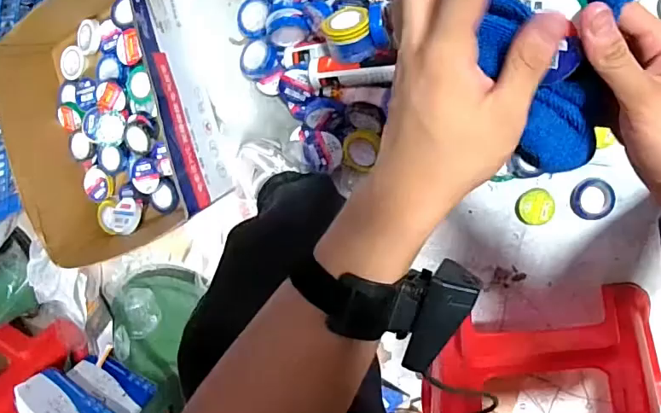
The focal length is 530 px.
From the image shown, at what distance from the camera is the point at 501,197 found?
32.41 inches

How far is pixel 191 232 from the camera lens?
1073 millimetres

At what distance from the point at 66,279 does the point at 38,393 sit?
0.270 metres

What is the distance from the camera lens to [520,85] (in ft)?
0.815

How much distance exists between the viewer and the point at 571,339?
0.849m

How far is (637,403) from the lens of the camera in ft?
1.963

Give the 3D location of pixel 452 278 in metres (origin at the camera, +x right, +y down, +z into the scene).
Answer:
(0.071, 0.043, 0.301)

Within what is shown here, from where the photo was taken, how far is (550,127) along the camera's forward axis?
28.2cm

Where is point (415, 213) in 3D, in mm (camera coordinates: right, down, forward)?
(45, 4, 277)

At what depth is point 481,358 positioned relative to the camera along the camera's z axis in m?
0.759

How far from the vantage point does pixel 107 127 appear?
958 millimetres

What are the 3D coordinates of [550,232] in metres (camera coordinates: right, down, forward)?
(0.364, 0.043, 0.818)

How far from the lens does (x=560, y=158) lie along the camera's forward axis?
286 mm

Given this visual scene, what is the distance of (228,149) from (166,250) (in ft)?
0.984
